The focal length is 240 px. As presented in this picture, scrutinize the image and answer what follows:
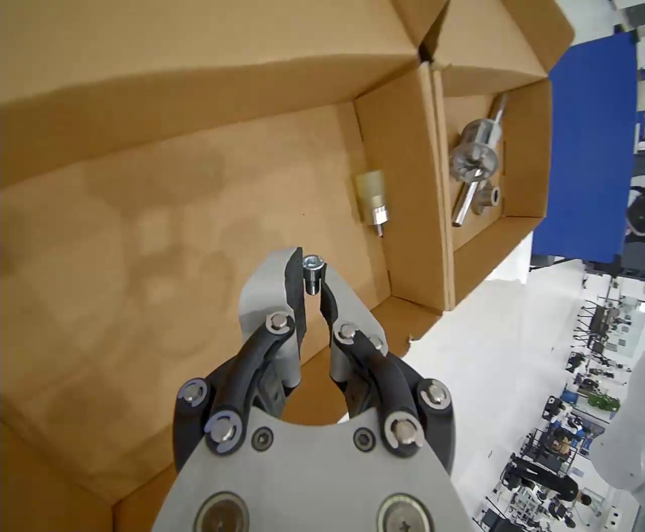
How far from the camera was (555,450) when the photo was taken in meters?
4.43

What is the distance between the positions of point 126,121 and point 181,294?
97mm

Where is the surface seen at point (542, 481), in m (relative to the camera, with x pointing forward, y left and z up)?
(3.763, -4.121, -3.778)

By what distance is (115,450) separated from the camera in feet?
0.47

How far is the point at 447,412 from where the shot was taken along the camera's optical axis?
6.8cm

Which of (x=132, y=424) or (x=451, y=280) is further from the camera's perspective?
(x=451, y=280)

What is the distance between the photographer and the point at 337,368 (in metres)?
0.09

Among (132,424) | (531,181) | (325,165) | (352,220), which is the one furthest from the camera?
(531,181)

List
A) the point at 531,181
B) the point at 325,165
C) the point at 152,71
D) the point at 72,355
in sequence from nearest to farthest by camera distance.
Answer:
the point at 152,71
the point at 72,355
the point at 325,165
the point at 531,181

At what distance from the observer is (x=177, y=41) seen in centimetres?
8.4

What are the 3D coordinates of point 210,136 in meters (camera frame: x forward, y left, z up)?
(0.148, 0.065, 0.085)

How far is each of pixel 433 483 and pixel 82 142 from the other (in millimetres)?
171

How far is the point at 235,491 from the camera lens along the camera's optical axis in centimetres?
4.9

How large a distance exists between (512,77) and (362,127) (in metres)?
0.22

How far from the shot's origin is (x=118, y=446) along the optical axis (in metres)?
0.14

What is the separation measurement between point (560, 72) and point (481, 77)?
690mm

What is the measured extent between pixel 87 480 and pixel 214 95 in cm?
24.0

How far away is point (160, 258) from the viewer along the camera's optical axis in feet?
0.47

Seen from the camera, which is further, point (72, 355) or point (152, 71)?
point (72, 355)

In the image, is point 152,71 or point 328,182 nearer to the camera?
point 152,71

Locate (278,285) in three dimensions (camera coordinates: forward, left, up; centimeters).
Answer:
(10.2, 1.5, -0.6)

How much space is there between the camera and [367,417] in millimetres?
63

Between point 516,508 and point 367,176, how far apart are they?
6475mm
